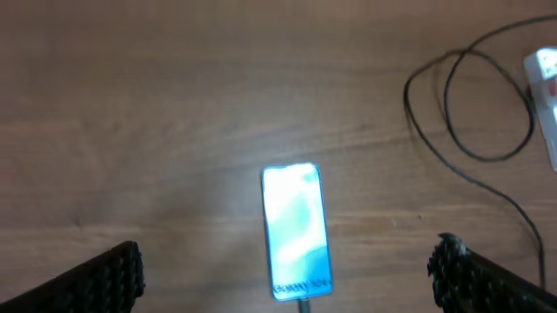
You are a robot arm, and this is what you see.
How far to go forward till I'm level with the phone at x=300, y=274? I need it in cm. 17.2 centimetres
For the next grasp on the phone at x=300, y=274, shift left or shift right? Right
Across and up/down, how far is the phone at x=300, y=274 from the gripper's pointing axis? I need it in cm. Right by 2.6 centimetres, down by 20.4 centimetres
